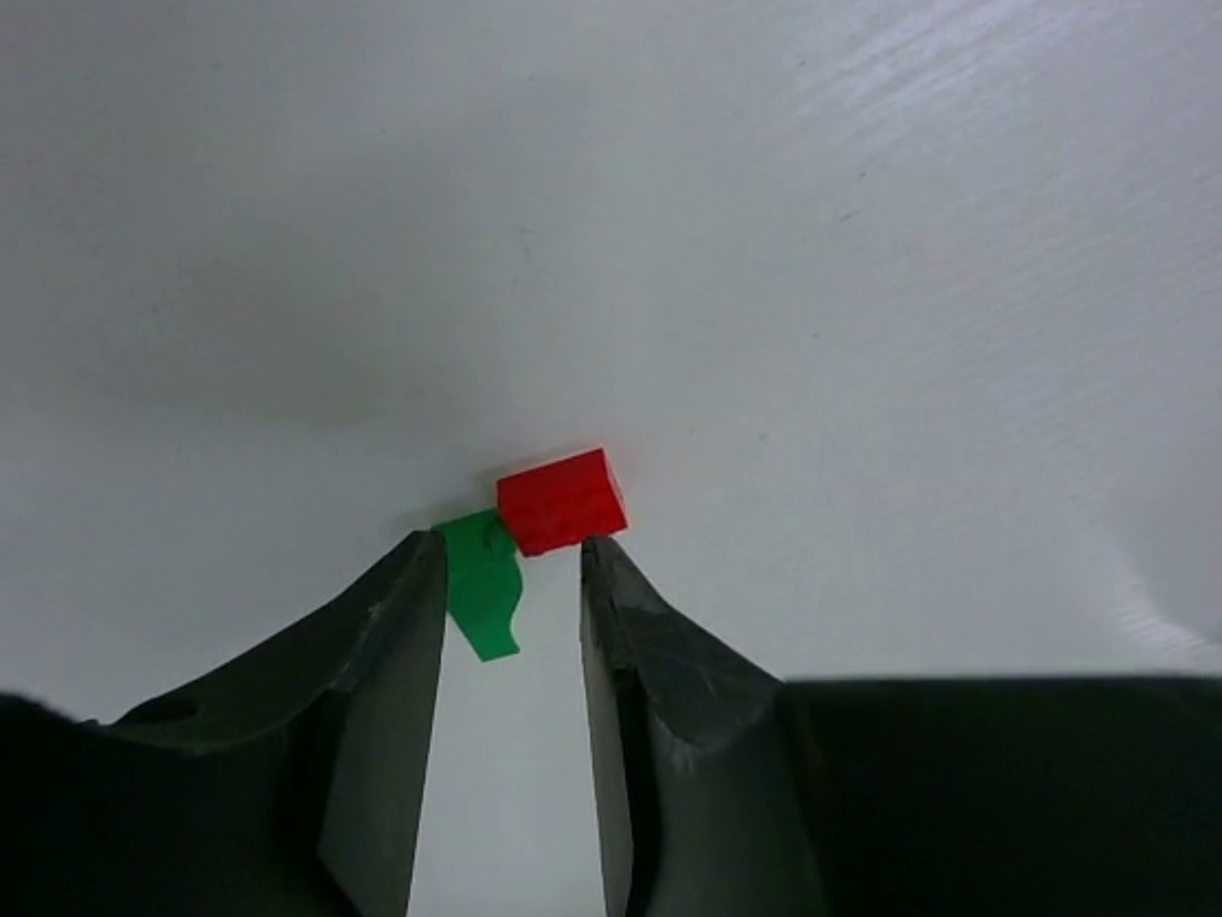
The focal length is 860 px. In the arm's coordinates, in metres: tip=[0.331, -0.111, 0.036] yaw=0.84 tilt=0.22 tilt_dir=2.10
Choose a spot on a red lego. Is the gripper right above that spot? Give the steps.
Red lego: pixel (560, 503)
Where the gripper would land: (504, 432)
Error right in the image ≈ 0.011 m
Error up in the image ≈ -0.013 m
Image right, in the arm's axes = (cos(yaw), sin(yaw)) = (cos(0.84), sin(0.84)) = (0.667, 0.745)
Image up, in the arm's axes = (-sin(yaw), cos(yaw)) = (-0.745, 0.667)
Move = error right × image right + error up × image up = 0.011 × (0.667, 0.745) + (-0.013) × (-0.745, 0.667) = (0.017, 0.000) m
New position = tip + move = (0.331, -0.111) + (0.017, 0.000) = (0.348, -0.111) m
Length of the move = √(0.017² + 0.000²) = 0.017 m
Lined up (within 0.02 m)? 0.017 < 0.02, so yes
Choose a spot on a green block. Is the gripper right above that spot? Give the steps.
Green block: pixel (485, 580)
Where the gripper would land: (504, 432)
Error right in the image ≈ -0.006 m
Error up in the image ≈ -0.032 m
Image right, in the arm's axes = (cos(yaw), sin(yaw)) = (cos(0.84), sin(0.84)) = (0.667, 0.745)
Image up, in the arm's axes = (-sin(yaw), cos(yaw)) = (-0.745, 0.667)
Move = error right × image right + error up × image up = -0.006 × (0.667, 0.745) + (-0.032) × (-0.745, 0.667) = (0.020, -0.026) m
New position = tip + move = (0.331, -0.111) + (0.020, -0.026) = (0.351, -0.137) m
Length of the move = √(0.020² + (-0.026)²) = 0.033 m
Lined up (within 0.02 m)? 0.033 ≥ 0.02, so no
